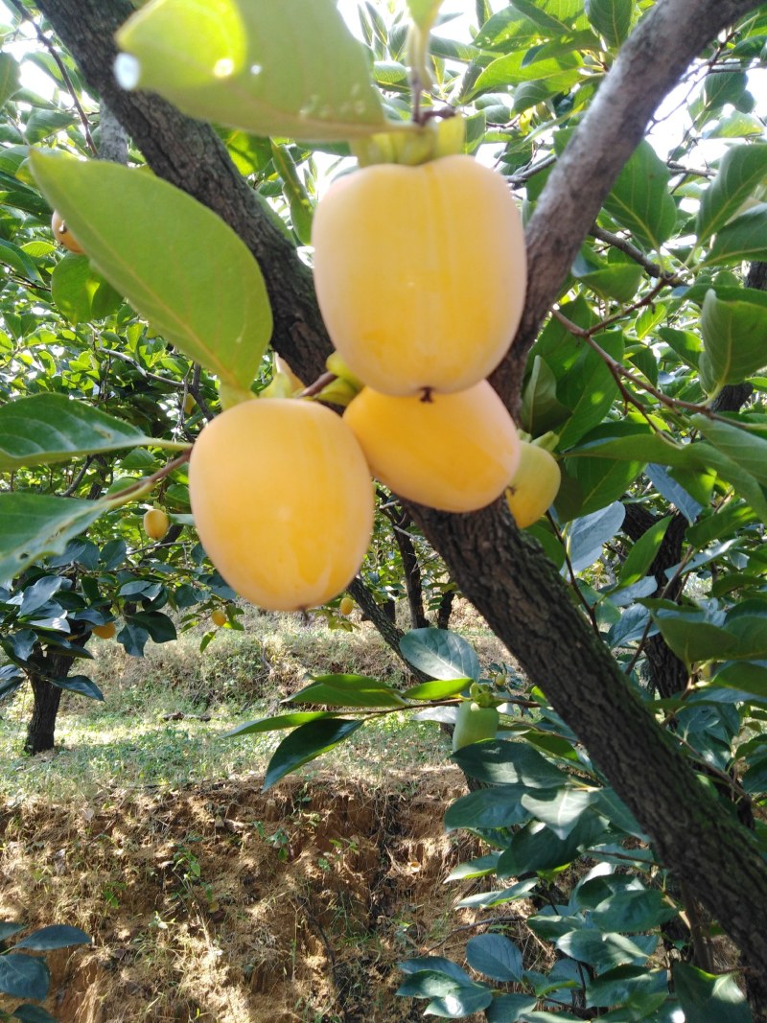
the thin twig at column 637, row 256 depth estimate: 60.0 centimeters
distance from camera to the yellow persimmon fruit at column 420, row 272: 28.2 centimeters
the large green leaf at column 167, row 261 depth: 31.6 centimeters
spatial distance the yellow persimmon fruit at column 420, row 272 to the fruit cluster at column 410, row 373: 3.2 centimeters
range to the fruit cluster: 29.4 centimeters
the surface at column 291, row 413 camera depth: 32.1 centimeters
